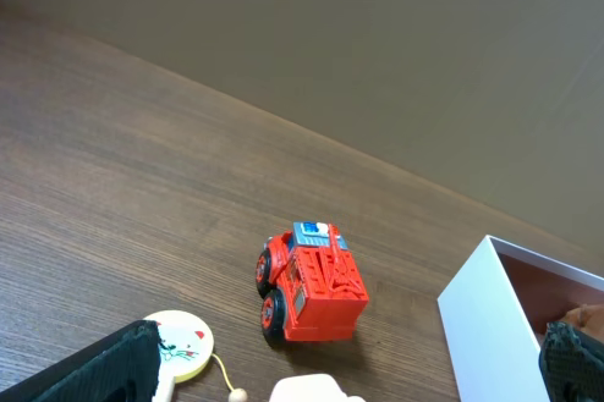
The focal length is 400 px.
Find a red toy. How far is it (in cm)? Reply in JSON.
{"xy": [309, 282], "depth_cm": 25.7}
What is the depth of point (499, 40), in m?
0.530
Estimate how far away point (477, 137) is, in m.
0.606
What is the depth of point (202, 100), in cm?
55.1
